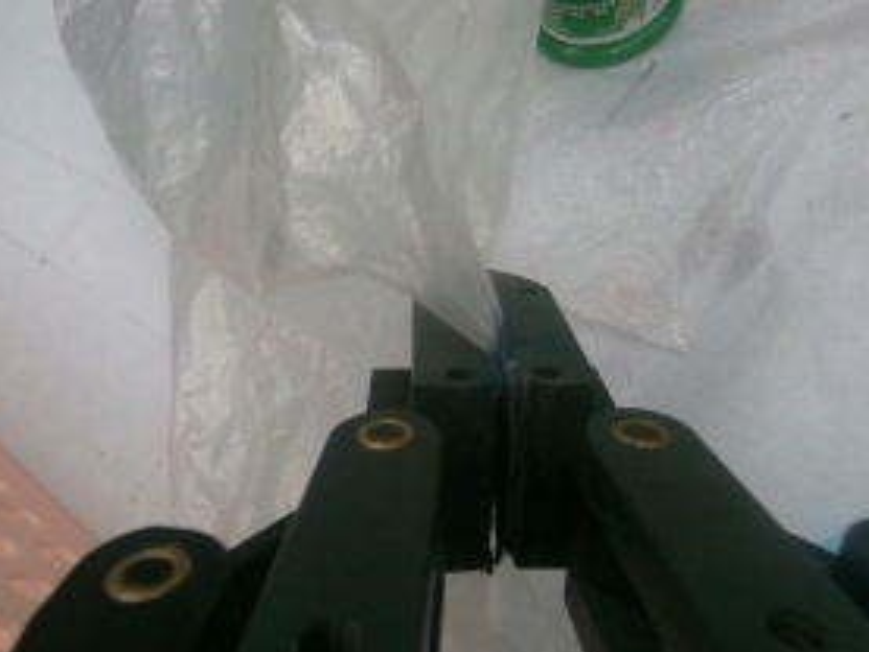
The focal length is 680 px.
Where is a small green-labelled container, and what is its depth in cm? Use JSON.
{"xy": [597, 32], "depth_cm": 16.1}
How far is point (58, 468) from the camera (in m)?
0.175
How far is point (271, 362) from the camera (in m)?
0.164
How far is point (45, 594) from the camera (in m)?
0.119
